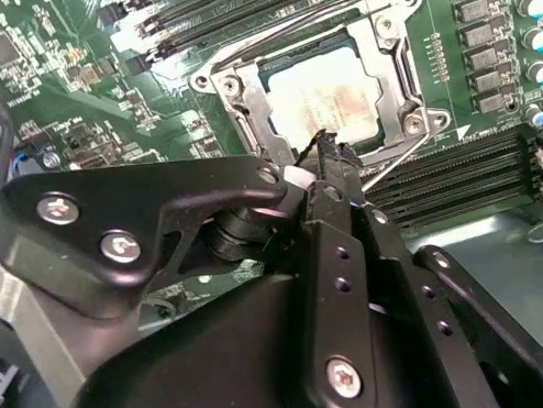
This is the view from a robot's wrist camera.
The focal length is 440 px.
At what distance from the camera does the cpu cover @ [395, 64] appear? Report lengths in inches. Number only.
7.0
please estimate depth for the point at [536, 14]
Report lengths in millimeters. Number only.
160
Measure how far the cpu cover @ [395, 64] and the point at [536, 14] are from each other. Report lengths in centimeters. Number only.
5.7
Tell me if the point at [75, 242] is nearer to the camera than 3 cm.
No.
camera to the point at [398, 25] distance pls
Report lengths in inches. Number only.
6.7
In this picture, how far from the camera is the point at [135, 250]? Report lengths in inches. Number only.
2.8
